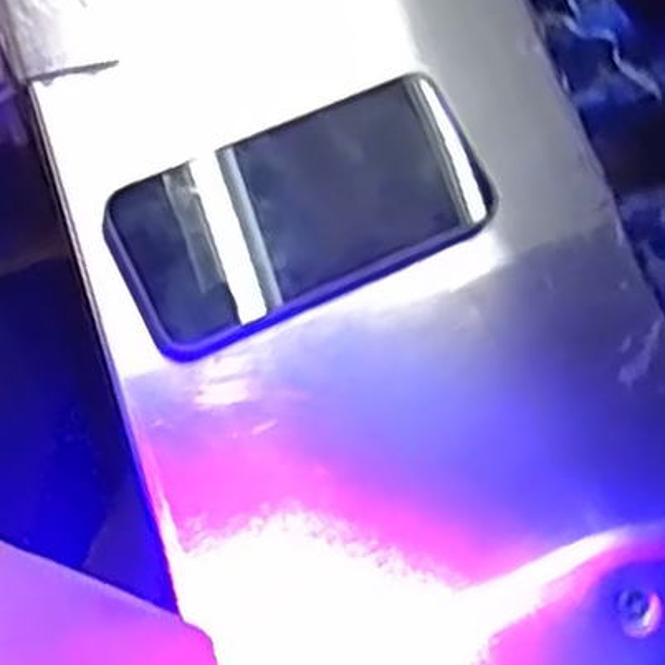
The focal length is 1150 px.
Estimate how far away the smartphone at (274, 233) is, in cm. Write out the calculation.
Edges: (128, 285), (464, 139)
Real span across the line of sight ~ 15.9 cm
Span in the image = sqrt((464 - 128)**2 + (285 - 139)**2) = 366 px
Depth = focal length * real span / span in the image = 1150 * 15.9 / 366 = 50.0 cm
